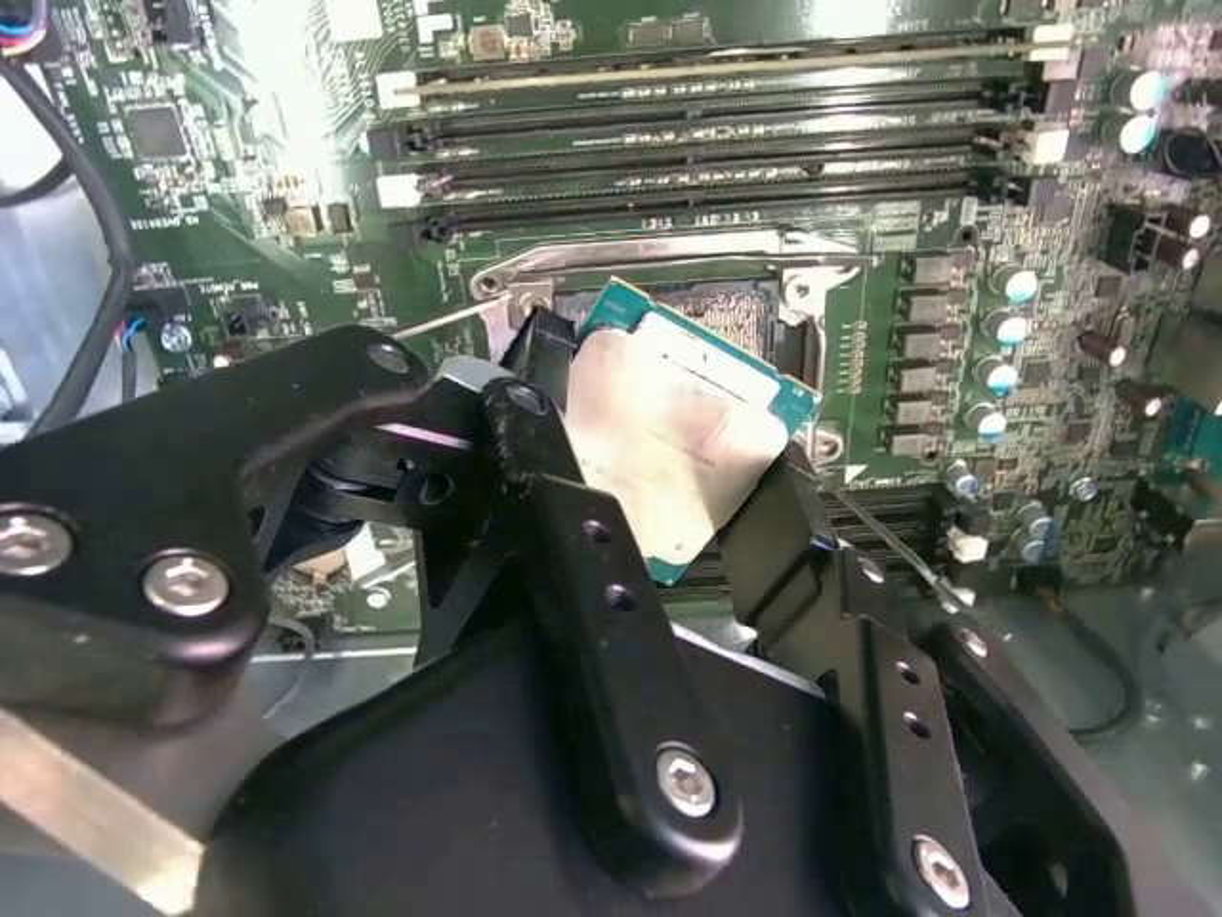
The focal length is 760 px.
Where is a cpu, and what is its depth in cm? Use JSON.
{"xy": [680, 447], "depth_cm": 14.4}
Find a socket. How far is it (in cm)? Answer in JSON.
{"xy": [734, 306], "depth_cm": 20.2}
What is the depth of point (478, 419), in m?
0.115
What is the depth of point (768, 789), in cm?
7.6
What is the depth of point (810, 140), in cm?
18.4
